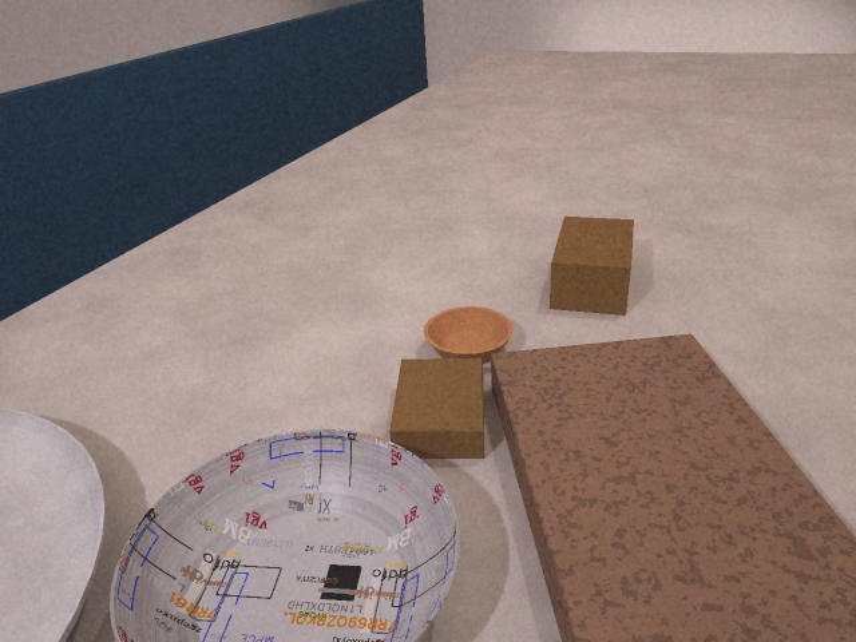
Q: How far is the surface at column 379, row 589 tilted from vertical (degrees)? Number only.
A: 90
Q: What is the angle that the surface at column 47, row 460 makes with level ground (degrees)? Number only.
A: 23
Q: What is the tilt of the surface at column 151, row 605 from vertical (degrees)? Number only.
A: 40
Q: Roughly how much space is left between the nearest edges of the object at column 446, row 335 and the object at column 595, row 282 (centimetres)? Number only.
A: 4.6
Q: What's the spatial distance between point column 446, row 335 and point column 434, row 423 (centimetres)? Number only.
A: 10.8
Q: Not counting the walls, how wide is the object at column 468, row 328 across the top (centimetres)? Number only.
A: 5.1
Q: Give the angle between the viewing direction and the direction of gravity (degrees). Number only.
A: 59
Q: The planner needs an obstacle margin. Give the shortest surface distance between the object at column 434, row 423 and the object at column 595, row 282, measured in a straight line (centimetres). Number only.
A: 9.8
